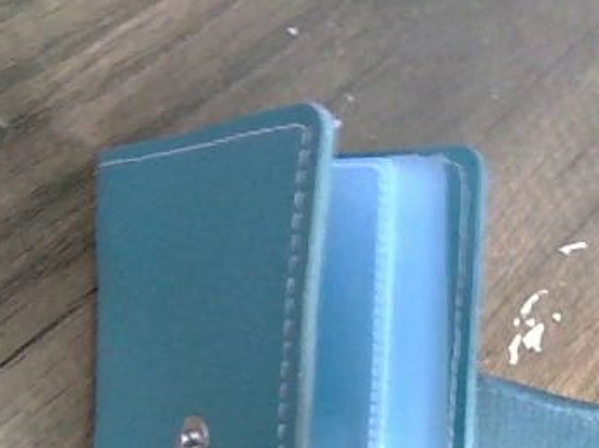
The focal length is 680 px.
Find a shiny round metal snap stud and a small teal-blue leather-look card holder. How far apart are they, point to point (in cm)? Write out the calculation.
Shiny round metal snap stud: pixel (191, 443), depth ≈ 11.8 cm
Small teal-blue leather-look card holder: pixel (288, 282), depth ≈ 9.9 cm
Gap across the image ≈ 3.2 cm
Depth gap = 11.8 - 9.9 = 1.9 cm
Total distance = √(gap across the image² + depth gap²) = √(3.2² + 1.9²) = 3.7 cm
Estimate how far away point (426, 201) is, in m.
0.122
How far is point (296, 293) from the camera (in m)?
0.098
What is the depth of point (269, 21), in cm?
17.7
